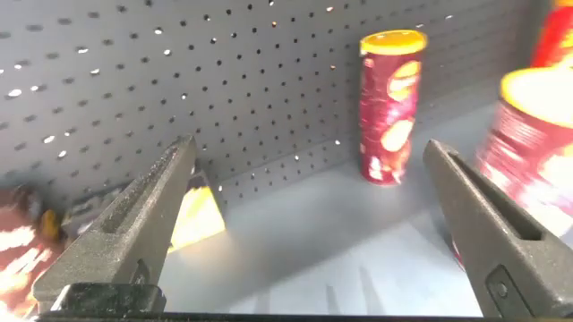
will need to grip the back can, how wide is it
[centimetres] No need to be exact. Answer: 8 cm
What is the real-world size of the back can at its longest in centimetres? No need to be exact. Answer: 21 cm
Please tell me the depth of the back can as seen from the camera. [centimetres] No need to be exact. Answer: 37 cm
